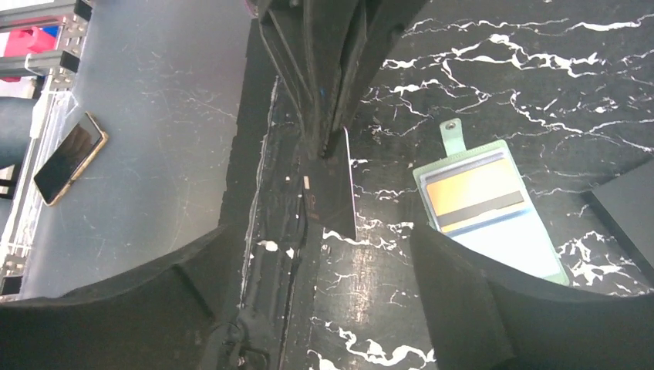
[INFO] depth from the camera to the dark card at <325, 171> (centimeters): 19
